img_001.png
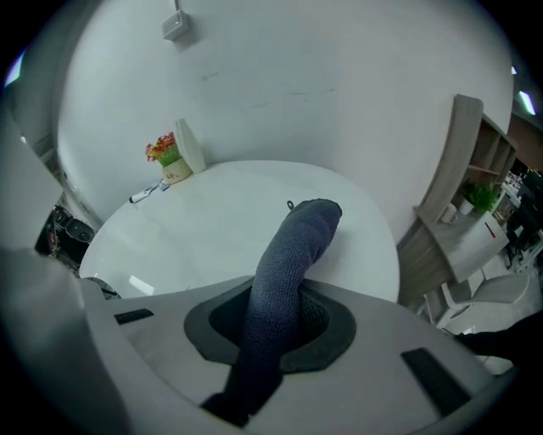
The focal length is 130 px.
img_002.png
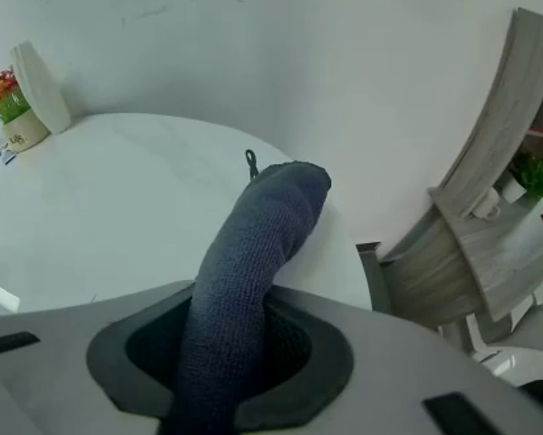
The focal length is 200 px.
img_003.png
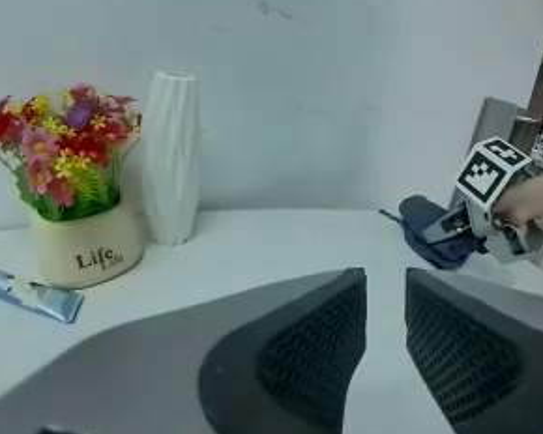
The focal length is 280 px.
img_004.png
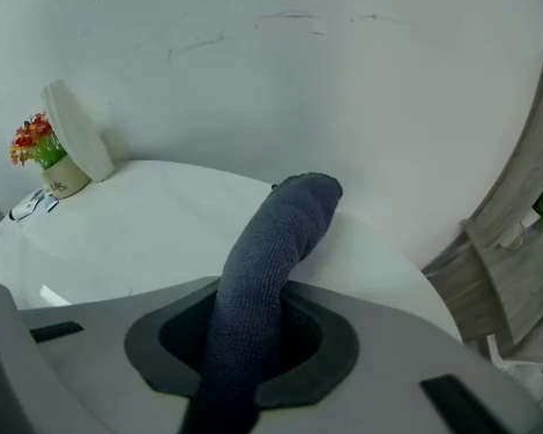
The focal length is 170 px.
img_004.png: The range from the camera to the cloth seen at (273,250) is 91 mm.
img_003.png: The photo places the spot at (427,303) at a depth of 92 mm.
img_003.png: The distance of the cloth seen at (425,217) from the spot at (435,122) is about 454 mm.
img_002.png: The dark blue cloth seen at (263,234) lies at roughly 95 mm from the camera.
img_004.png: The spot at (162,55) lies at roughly 155 mm from the camera.
